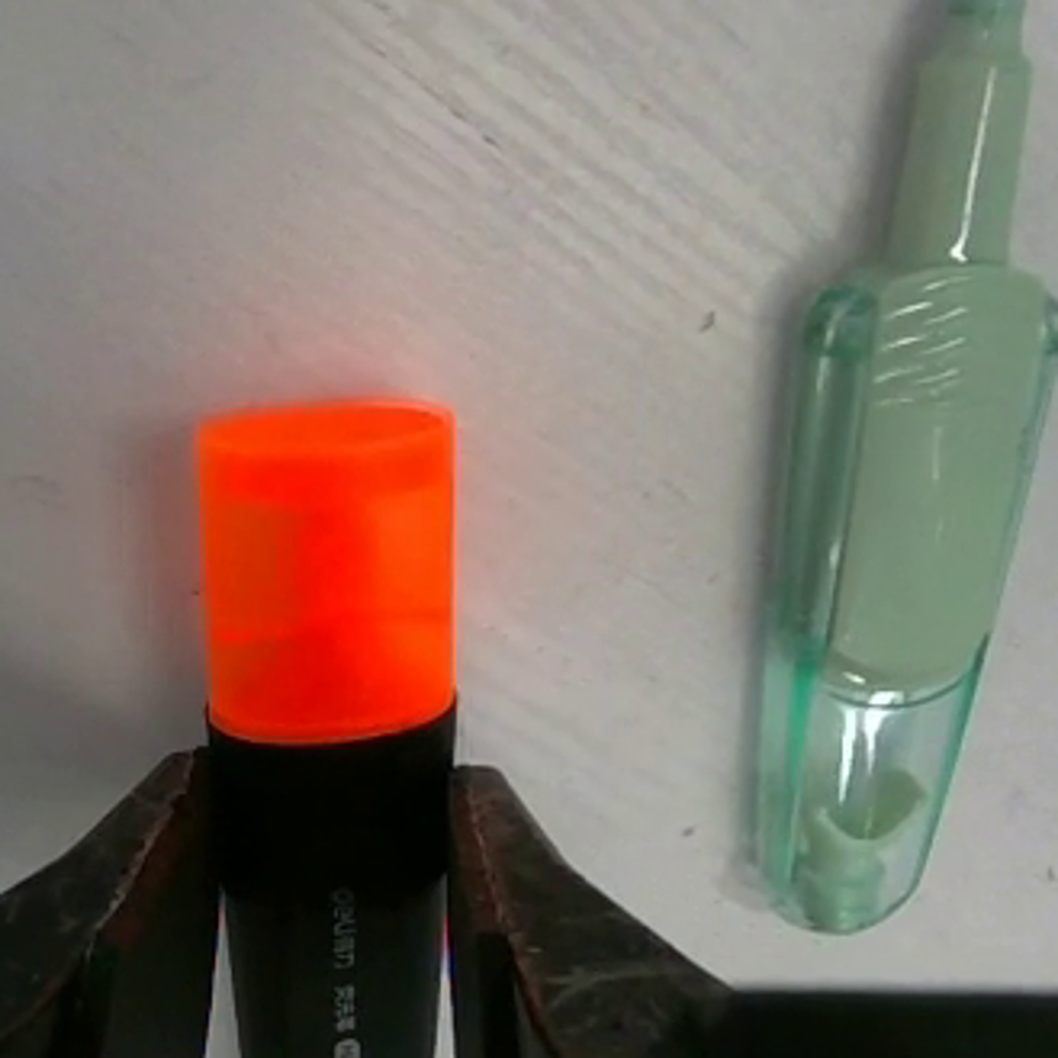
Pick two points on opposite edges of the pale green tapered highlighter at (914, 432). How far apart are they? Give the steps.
True span: about 2.7 cm
Edge pixels: (795, 404), (1033, 461)
Span in the image = sqrt((1033 - 795)^2 + (461 - 404)^2) = 245 px
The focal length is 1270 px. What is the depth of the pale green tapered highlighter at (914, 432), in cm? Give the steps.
Distance = focal length * true span / span in the image = 1270 * 2.7 / 245 = 14.0 cm
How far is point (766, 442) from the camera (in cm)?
14.7
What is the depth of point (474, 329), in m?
0.14
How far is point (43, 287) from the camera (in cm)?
12.9
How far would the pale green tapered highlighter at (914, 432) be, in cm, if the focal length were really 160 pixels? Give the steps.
Distance = focal length * true span / span in the image = 160 * 2.7 / 245 = 1.8 cm
